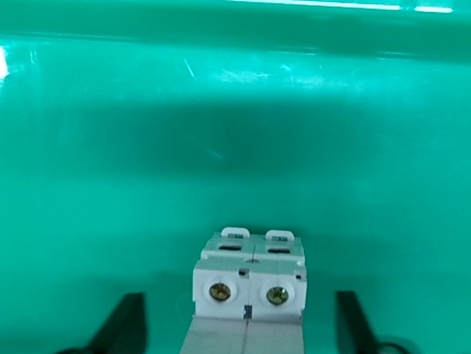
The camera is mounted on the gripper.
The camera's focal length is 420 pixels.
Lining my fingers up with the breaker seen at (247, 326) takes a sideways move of 0.4 centimetres to the right.
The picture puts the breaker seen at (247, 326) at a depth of 13.2 centimetres.
